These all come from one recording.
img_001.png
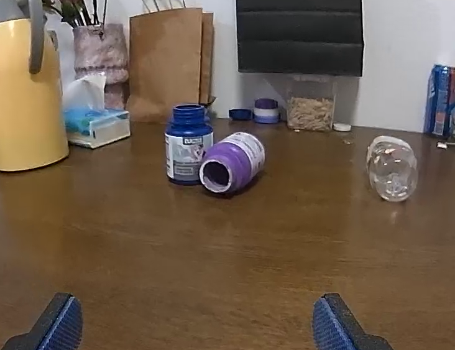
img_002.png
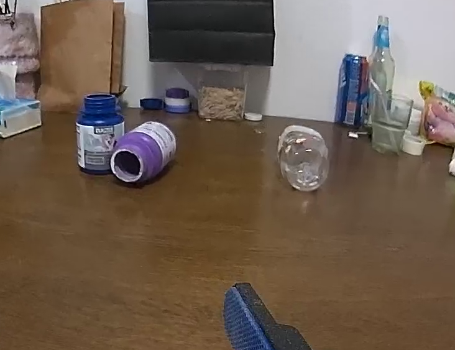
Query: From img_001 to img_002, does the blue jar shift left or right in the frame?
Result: Left
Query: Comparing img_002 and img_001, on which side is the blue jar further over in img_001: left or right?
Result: Right
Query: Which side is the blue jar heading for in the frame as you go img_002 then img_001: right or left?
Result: Right
